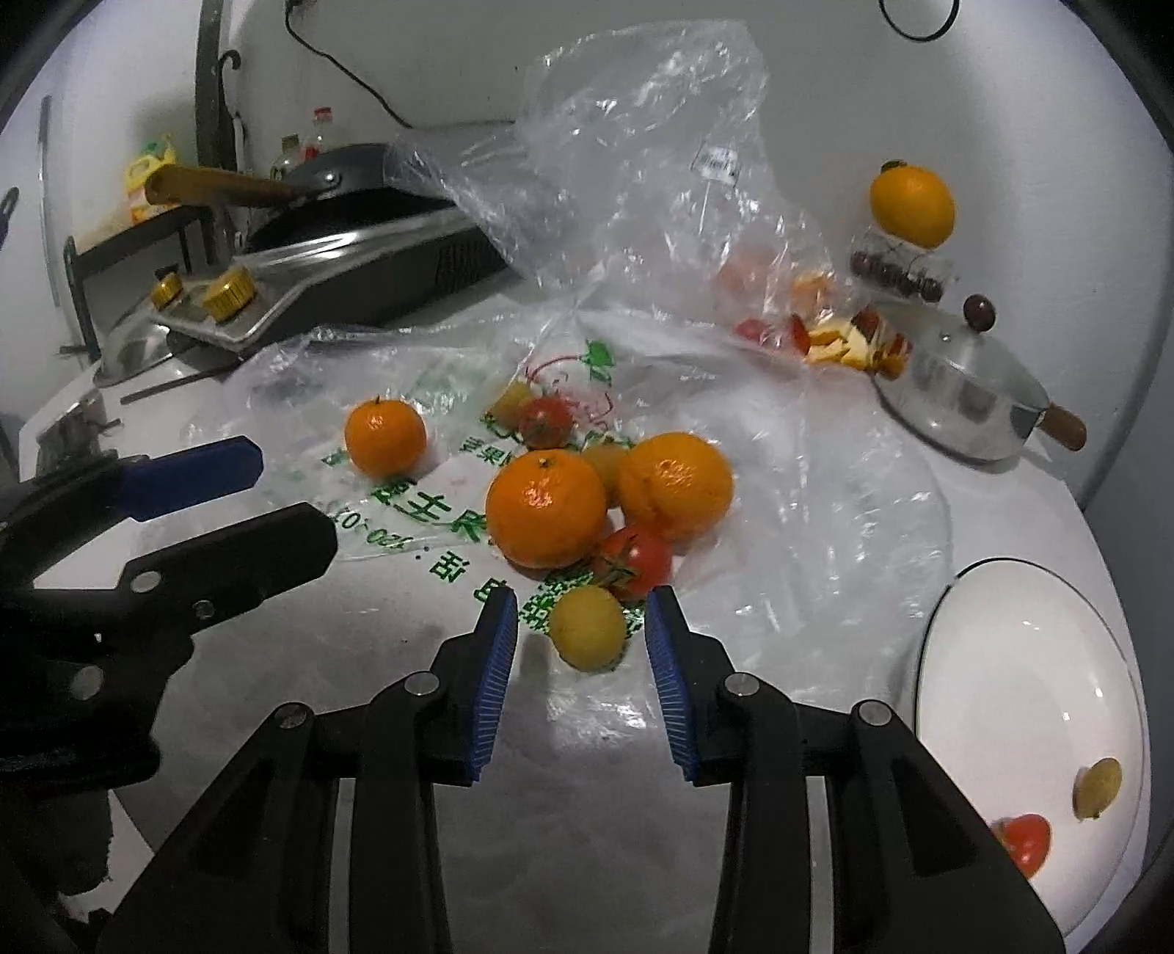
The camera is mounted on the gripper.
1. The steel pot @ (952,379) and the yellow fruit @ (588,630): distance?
approx. 274 millimeters
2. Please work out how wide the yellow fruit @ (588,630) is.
approx. 24 millimeters
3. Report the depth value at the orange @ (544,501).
approx. 151 millimeters
